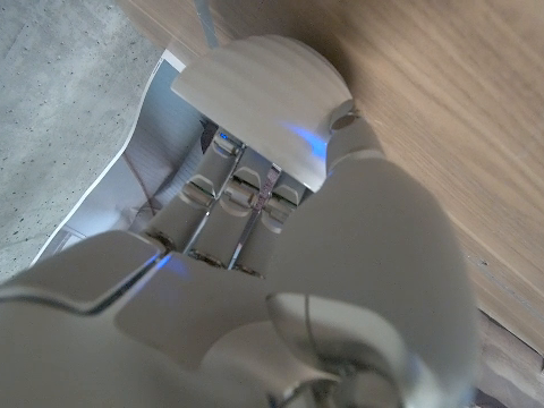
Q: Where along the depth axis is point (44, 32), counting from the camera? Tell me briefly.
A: The camera is separated from point (44, 32) by 0.379 m.
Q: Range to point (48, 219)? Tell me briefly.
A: Point (48, 219) is at a depth of 0.640 m.
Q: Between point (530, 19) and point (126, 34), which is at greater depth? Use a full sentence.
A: Between point (126, 34) and point (530, 19), the one that lies farther from the camera is point (126, 34).
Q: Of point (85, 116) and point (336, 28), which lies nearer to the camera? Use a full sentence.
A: Out of point (85, 116) and point (336, 28), closest to the camera is point (336, 28).
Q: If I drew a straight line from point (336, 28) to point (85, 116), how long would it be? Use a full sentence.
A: A string stretched from point (336, 28) to point (85, 116) would measure 0.597 m.
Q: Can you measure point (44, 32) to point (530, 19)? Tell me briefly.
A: Straight-line distance, point (44, 32) to point (530, 19): 0.535 m.
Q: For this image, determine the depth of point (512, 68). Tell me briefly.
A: The camera's distance to point (512, 68) comes out to 0.091 m.
